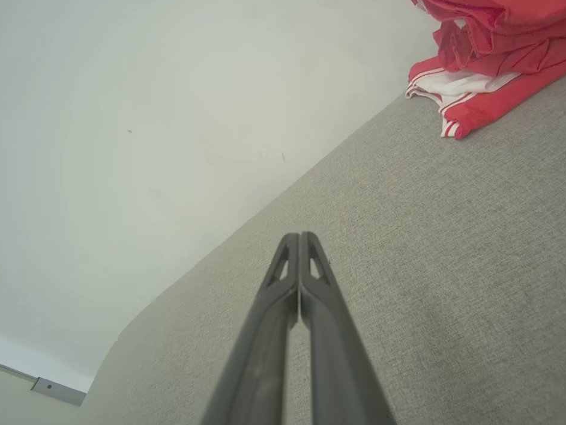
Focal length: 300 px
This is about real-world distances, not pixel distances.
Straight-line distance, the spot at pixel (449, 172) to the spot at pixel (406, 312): 13.3 cm.
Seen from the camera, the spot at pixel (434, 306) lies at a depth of 18.0 cm.
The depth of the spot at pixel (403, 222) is 24.9 cm.
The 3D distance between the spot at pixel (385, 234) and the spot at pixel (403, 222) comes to 1.9 cm.
